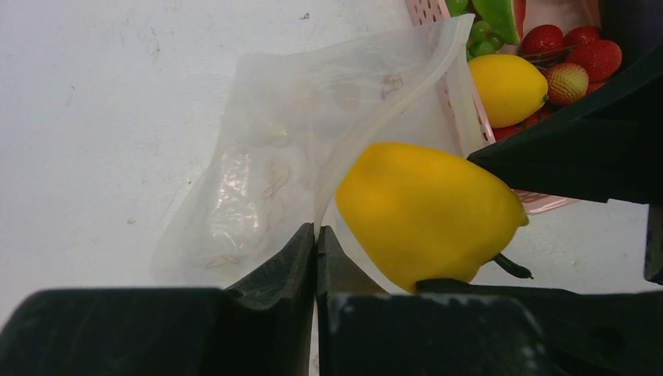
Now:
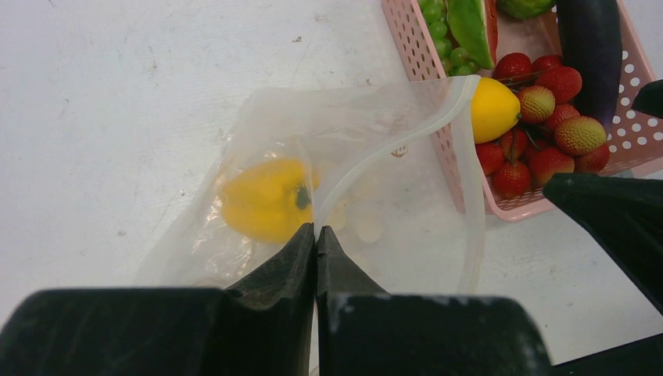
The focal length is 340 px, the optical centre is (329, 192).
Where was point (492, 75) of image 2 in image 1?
[518, 52]
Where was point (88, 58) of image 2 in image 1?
[91, 42]
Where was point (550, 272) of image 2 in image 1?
[573, 265]
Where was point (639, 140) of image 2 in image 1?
out of view
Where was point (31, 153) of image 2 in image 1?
[41, 141]
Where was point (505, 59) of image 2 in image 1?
[533, 33]
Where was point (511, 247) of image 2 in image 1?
[532, 238]
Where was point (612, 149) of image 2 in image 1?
hidden
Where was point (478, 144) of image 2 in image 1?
[499, 128]
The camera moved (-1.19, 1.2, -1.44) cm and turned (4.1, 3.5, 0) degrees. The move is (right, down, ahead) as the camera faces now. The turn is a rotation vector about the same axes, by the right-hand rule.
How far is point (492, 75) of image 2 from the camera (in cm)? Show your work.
In image 1: (518, 52)
Lens distortion: small
Corrected for the turn = (518, 52) rotated by (-4.1, -3.5, 0) degrees = (487, 83)
Parallax in y = 83 - 75 = 8 px, too small to triangulate
Depth ~ 39.4 cm
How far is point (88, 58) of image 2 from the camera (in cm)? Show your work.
In image 1: (91, 42)
Lens distortion: small
Corrected for the turn = (91, 42) rotated by (-4.1, -3.5, 0) degrees = (66, 64)
Parallax in x = 66 - 88 = -22 px
Pixels from centre = 66 - 329 = -263 px
Depth = (focal length * move right - pixels from centre * move ahead) / parallax = (340 * (-1.19) - (-263) * (-1.44)) / (-22) = (-404.6 - 378.72) / (-22) = -783.32 / (-22) = 35.6 cm
